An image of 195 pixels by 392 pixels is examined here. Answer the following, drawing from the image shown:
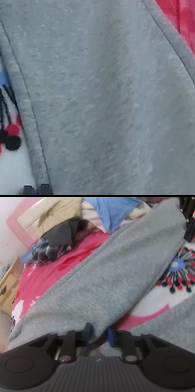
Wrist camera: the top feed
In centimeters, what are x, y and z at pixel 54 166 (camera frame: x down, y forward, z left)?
(3.9, 15.1, 2.5)

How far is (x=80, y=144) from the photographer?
0.16 meters

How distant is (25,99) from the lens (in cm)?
16.6

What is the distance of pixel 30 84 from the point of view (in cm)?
17.1

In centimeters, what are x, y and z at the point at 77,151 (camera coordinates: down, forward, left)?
(3.2, 15.9, 1.2)

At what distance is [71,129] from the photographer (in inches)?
6.47

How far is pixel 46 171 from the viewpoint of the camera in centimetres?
14.9

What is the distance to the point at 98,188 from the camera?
6.04 inches

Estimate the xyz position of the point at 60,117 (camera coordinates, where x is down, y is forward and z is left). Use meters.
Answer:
(0.012, 0.166, 0.023)

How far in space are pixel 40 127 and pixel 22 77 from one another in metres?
0.04

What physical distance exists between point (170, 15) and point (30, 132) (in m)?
0.26

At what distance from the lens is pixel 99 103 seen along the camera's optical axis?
17.7 centimetres

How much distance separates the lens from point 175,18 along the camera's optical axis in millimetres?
336

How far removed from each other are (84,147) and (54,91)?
4.1cm

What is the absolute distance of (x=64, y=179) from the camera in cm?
15.0
